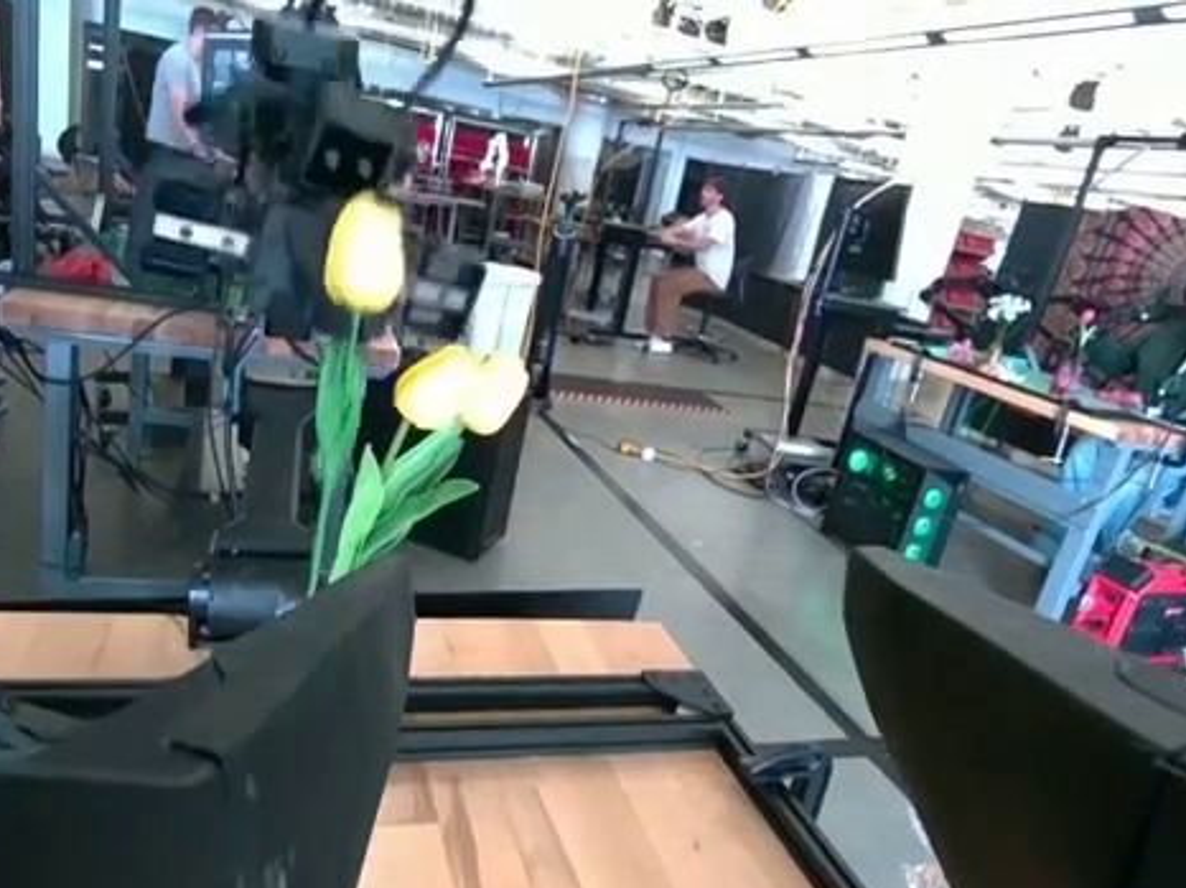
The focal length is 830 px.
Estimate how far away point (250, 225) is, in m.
0.414
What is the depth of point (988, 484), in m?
3.176
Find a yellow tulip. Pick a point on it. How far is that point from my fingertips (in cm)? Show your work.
Where the fingertips would meet: at (616, 594), depth ≈ 10.9 cm
Yellow tulip: at (367, 232), depth ≈ 40.9 cm
Forward = object depth - fingertip depth = 40.9 - 10.9 = 30.0 cm
Right of the fingertips ≈ -9.4 cm
Down from the fingertips ≈ -12.9 cm
Straight-line distance = √(forward² + right² + down²) = √(30.0² + (-9.4)² + (-12.9)²) = 34.0 cm
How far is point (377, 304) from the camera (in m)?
0.403
